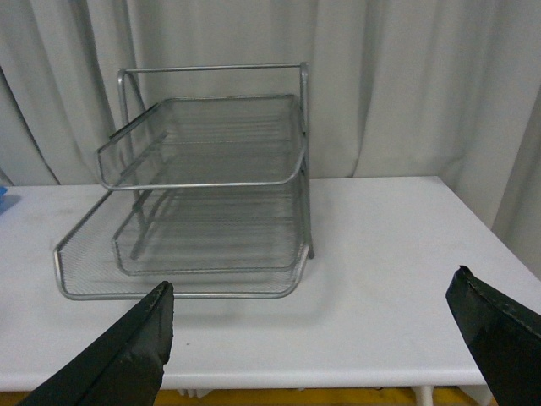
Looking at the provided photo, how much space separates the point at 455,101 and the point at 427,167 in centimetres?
14.6

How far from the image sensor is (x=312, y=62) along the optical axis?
2.007ft

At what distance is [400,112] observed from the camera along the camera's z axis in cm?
66.2

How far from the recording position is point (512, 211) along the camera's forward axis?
2.313ft

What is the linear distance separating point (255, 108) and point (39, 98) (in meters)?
0.423

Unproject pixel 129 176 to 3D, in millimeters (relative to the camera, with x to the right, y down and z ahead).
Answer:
(-182, -40, 433)

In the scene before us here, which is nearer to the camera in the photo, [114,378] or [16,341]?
[114,378]

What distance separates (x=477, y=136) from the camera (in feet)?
2.124

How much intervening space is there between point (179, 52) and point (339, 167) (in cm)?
39.2

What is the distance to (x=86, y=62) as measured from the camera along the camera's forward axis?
0.601 m

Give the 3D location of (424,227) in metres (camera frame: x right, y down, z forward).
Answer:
(0.268, 0.036, 0.585)

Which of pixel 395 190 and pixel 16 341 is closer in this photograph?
pixel 16 341

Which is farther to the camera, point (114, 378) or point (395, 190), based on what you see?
point (395, 190)

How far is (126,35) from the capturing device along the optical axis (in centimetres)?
58.7

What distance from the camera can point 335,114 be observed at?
669 millimetres

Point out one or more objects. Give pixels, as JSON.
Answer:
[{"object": "rack", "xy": [212, 169]}]

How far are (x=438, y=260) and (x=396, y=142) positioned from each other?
0.946 ft

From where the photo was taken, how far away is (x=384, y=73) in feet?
2.034
